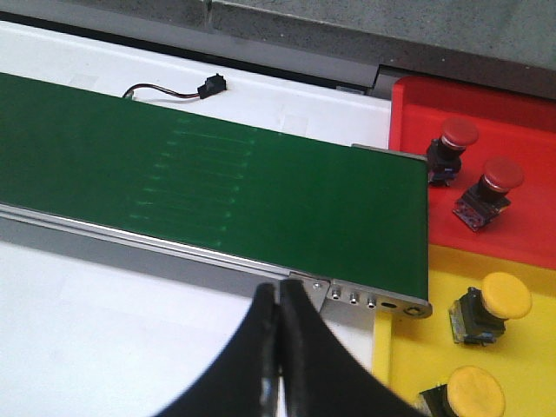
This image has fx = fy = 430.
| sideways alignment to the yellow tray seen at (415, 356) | 11.8 centimeters to the right |
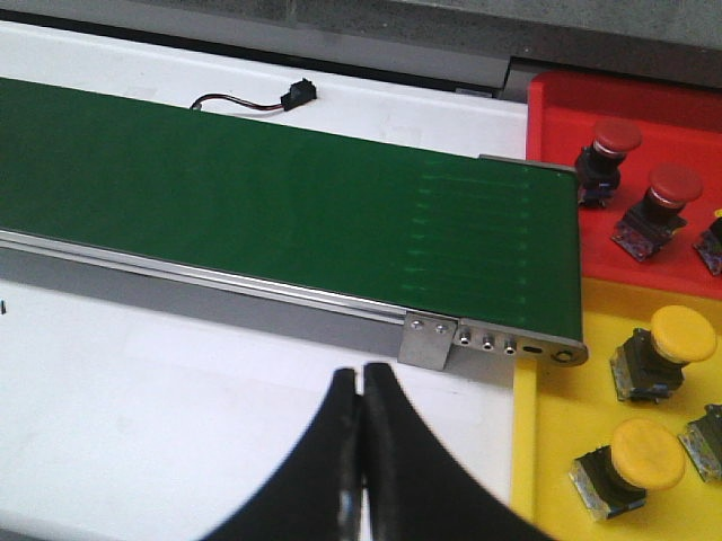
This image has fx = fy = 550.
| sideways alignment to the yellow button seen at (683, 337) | 19.2 centimeters to the right |
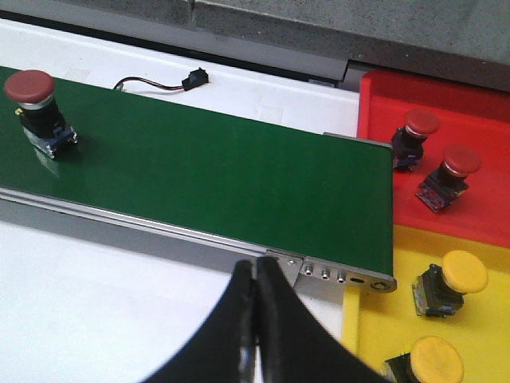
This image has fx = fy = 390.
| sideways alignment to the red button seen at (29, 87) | 18.8 centimeters to the left |
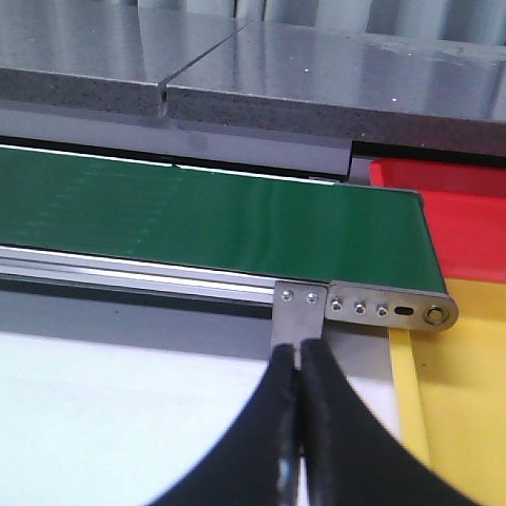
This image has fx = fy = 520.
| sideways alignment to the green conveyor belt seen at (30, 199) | 19.9 centimeters to the left |
